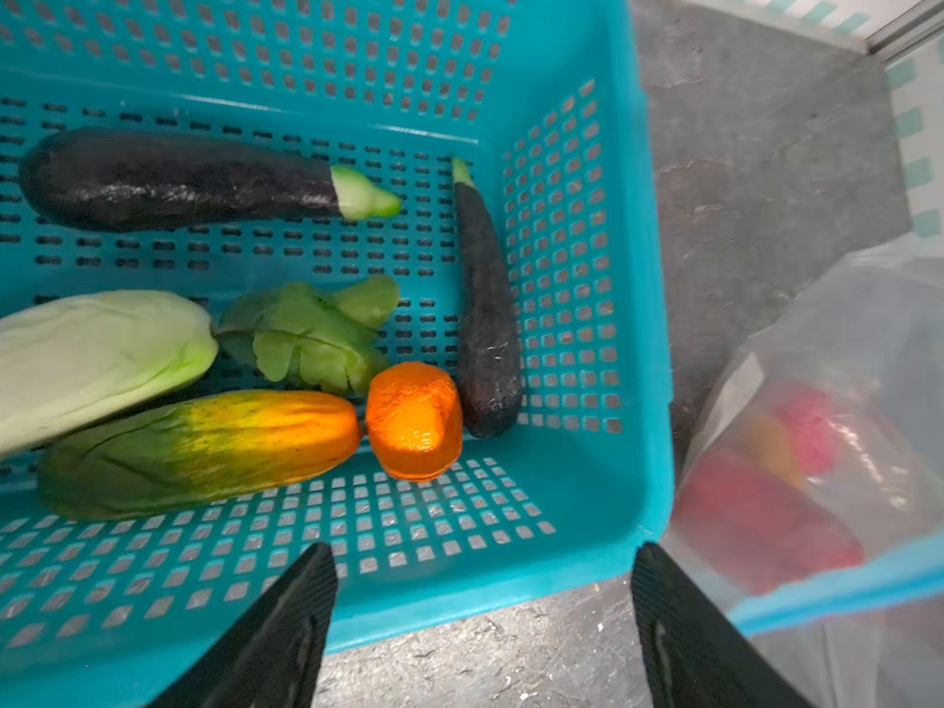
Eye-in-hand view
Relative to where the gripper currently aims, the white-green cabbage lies 16.2 cm left and 1.2 cm up.
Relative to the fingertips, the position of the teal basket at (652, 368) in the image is higher.
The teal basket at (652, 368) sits 12.0 cm from the gripper's fingertips.
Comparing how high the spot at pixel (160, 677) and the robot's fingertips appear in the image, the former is lower.
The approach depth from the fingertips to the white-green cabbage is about 7.0 cm.
